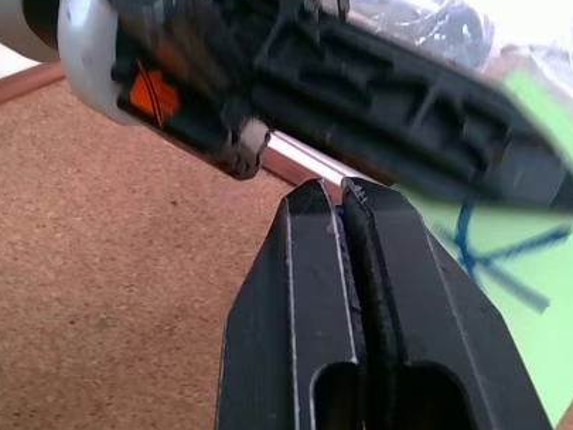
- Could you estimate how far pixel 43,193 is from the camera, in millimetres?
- 250 millimetres
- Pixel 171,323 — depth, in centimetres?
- 22 centimetres
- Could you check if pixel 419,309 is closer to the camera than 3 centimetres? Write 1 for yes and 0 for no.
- 0
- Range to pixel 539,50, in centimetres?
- 44 centimetres
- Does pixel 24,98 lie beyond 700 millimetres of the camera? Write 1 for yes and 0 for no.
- 0
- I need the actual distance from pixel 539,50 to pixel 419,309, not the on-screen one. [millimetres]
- 445 millimetres
